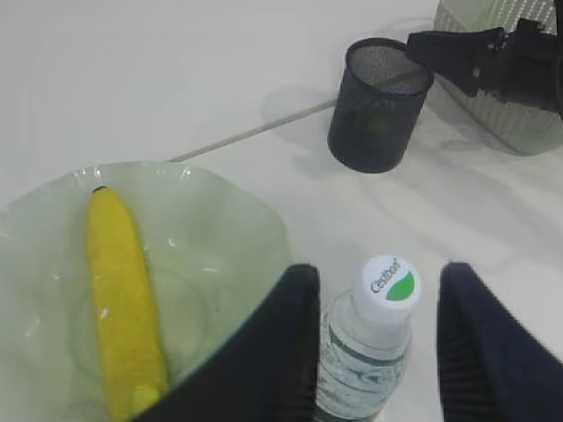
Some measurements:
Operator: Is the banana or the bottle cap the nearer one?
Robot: the bottle cap
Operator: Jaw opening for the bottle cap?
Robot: 2.9 cm
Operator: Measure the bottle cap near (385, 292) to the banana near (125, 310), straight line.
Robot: 19.9 cm
